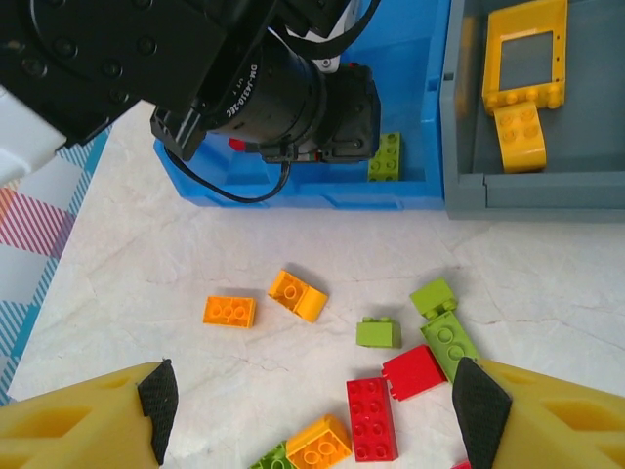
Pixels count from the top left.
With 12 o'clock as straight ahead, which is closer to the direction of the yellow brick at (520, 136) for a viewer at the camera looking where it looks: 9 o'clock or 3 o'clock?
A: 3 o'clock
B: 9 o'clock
A: 3 o'clock
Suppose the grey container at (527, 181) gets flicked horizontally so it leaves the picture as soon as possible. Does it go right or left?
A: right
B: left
A: right
